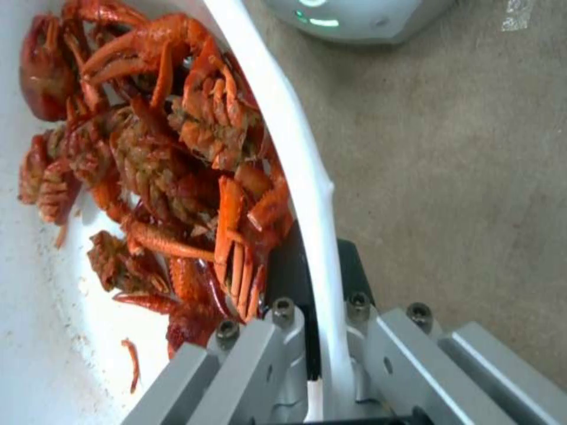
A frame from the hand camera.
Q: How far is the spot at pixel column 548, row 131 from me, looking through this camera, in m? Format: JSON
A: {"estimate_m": 0.609}
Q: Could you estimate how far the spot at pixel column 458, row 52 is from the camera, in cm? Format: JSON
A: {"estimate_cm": 65.5}
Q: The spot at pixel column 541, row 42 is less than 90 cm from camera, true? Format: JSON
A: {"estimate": true}
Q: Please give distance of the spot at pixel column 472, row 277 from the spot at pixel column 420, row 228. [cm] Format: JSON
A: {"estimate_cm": 14.2}
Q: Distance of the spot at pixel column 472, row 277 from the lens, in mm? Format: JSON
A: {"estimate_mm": 689}
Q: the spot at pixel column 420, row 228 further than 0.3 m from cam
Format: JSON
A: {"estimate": true}
